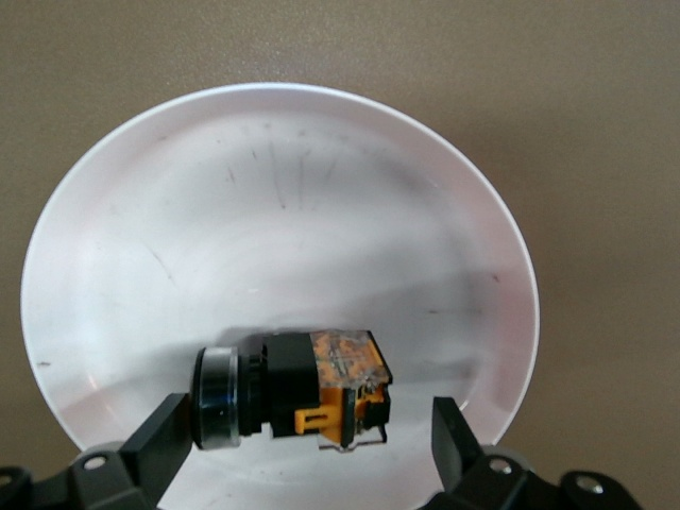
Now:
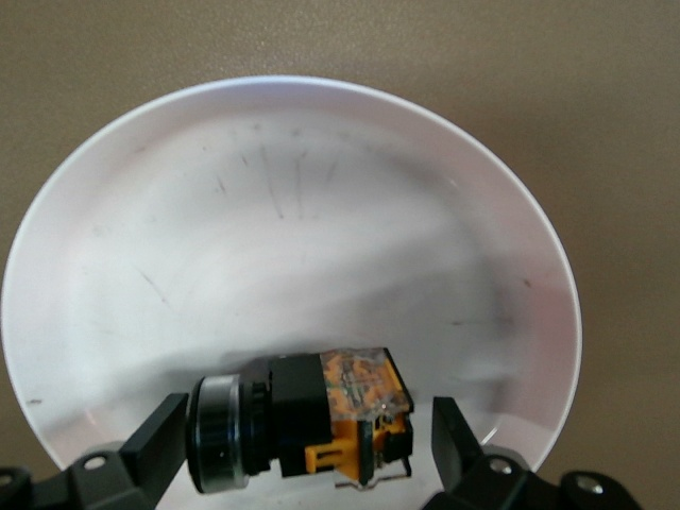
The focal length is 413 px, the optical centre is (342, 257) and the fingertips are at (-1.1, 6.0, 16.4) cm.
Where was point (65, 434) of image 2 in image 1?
[70, 394]
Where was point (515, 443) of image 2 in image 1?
[479, 420]
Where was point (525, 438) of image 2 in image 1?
[487, 416]
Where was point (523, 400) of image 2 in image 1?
[487, 382]
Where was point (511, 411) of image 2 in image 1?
[477, 392]
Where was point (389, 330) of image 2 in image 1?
[372, 315]
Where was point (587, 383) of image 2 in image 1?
[542, 369]
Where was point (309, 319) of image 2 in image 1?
[302, 301]
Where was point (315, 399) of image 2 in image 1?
[306, 369]
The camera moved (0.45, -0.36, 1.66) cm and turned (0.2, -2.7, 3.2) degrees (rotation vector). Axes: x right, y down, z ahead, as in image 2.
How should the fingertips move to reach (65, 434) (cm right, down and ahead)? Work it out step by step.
In image 1: (70, 394)
Lens distortion: small
Without the rotation = (70, 394) rotated by (-0.2, 2.7, -3.2) degrees = (105, 406)
Disparity in x = 105 − 65 = 40 px
Pixels from centre = 105 − 342 = -237 px
Depth = (focal length × move right − pixels from centre × move ahead) ÷ disparity = (413 × 0.45 − (-237) × 1.66) ÷ 40 = (185.85 − (-393.42)) ÷ 40 = 579.27 ÷ 40 = 14.5 cm
Right of the camera ≈ -9.9 cm
Down from the camera ≈ 6.3 cm
Offset = (right, down, depth) − fingertips = (-9.9, 6.3, 14.5) − (-1.1, 6.0, 16.4) = (-8.8, 0.3, -1.9) cm
Between the fingers? no
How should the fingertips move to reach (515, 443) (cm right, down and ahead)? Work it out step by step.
In image 1: (479, 420)
Lens distortion: small
Without the rotation = (479, 420) rotated by (-0.2, 2.7, -3.2) degrees = (510, 416)
Disparity in y = 416 − 443 = -27 px
Pixels from centre = 416 − 257 = 159 px
Depth = (focal length × move down − pixels from centre × move ahead) ÷ disparity = (413 × (-0.36) − 159 × 1.66) ÷ (-27) = (-148.68 − 263.94) ÷ (-27) = -412.62 ÷ (-27) = 15.3 cm
Right of the camera = (x − centre x) × depth ÷ focal length = (515 − 342) × 15.3 ÷ 413 = 6.4 cm
Down from the camera = (y − centre y) × depth ÷ focal length = (443 − 257) × 15.3 ÷ 413 = 6.9 cm
Offset = (right, down, depth) − fingertips = (6.4, 6.9, 15.3) − (-1.1, 6.0, 16.4) = (7.5, 0.9, -1.1) cm
Between the fingers? no
